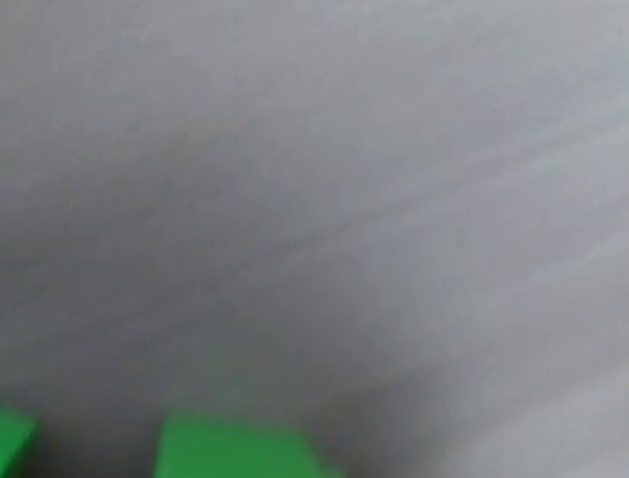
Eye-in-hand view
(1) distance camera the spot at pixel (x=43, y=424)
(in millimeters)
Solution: ~95 mm
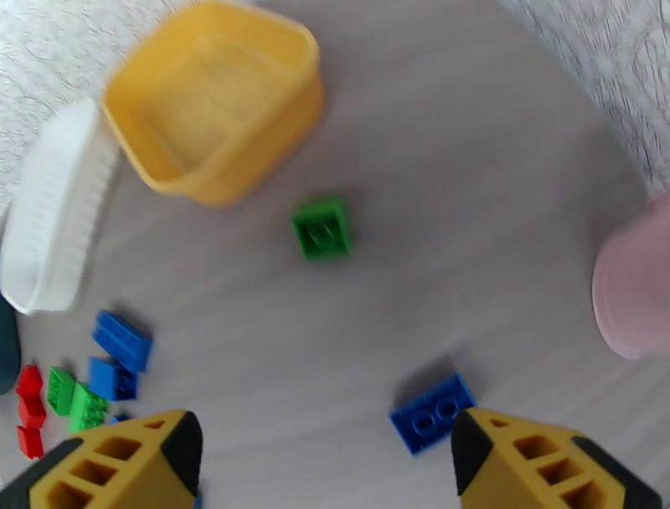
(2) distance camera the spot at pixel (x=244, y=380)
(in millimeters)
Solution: ~237 mm
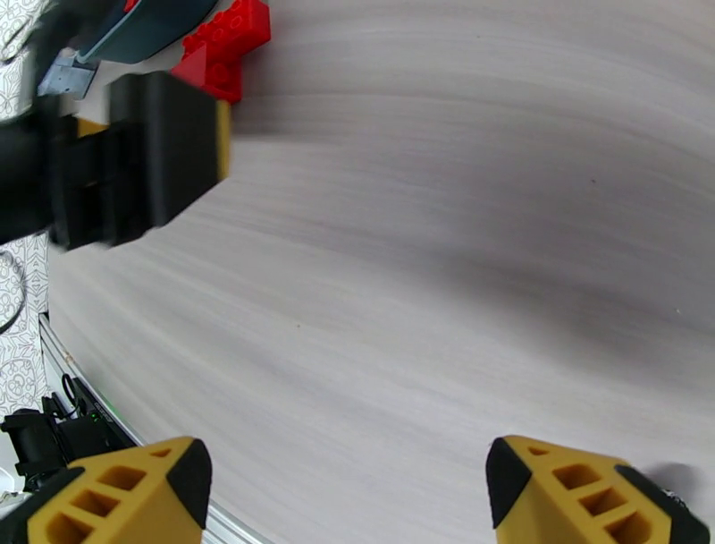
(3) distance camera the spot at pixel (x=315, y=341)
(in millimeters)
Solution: ~189 mm
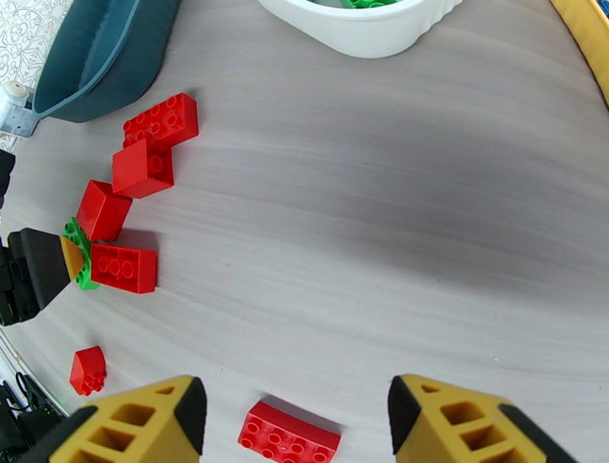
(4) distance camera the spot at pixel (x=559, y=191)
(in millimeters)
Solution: ~152 mm
